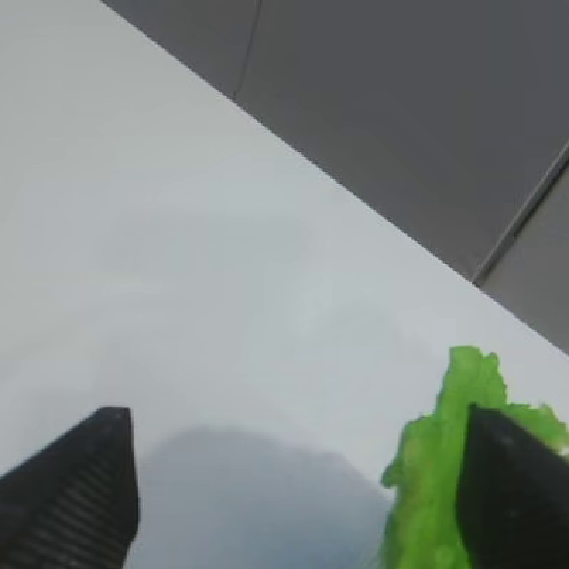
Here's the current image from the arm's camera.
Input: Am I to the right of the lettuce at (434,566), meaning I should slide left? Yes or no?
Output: No
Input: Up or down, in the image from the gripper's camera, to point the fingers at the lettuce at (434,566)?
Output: Down from the camera's view.
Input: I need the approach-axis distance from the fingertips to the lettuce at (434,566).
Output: 8 millimetres along the approach axis.
